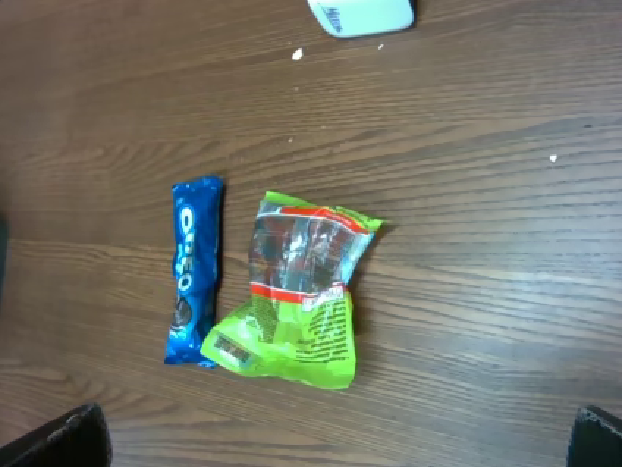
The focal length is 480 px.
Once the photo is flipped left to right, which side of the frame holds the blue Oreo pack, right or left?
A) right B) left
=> A
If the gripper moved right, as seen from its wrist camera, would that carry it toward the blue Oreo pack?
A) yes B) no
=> B
